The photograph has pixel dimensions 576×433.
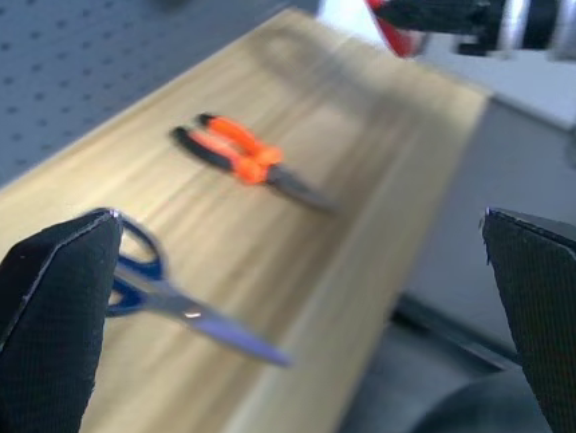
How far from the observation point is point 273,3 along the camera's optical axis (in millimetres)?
640

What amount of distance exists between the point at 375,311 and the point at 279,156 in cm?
16.5

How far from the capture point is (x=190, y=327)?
333 mm

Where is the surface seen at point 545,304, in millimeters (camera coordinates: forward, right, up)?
(86, 40, -14)

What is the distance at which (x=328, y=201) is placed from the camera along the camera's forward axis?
44.3 centimetres

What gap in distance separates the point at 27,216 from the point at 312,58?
371 millimetres

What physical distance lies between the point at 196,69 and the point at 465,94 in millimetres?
316

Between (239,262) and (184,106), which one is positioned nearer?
(239,262)

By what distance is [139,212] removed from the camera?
39.1 centimetres

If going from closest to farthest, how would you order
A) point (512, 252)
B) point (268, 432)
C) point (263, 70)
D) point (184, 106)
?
1. point (512, 252)
2. point (268, 432)
3. point (184, 106)
4. point (263, 70)

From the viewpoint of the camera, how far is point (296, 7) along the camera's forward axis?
0.70 metres

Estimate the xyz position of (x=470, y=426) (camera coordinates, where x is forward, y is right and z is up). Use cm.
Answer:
(47.4, 15.6, -18.0)

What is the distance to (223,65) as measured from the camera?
0.56 meters

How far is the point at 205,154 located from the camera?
0.44m

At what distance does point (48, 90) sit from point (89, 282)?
0.33 m

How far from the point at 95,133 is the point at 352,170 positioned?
0.746 feet

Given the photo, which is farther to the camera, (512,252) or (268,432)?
(268,432)

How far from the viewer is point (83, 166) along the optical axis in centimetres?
41.0

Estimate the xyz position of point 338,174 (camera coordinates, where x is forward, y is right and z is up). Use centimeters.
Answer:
(47.0, 4.3, 3.7)

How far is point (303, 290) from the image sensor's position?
37.6 centimetres

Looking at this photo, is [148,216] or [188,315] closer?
[188,315]

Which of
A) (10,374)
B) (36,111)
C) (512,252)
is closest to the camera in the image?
(10,374)

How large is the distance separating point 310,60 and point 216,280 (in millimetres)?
332
